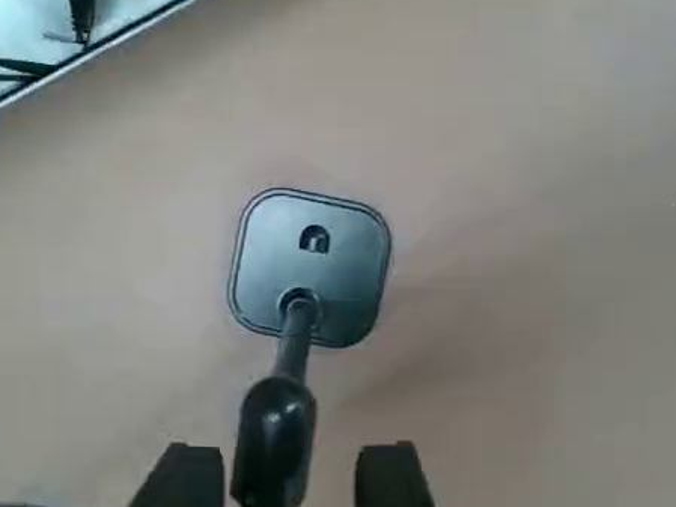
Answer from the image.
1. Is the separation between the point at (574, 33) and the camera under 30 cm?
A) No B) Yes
A)
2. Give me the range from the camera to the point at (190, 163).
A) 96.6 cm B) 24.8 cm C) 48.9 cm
C)
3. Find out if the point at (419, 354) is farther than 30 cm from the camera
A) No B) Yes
B)
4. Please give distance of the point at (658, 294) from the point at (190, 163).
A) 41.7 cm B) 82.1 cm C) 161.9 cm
A)
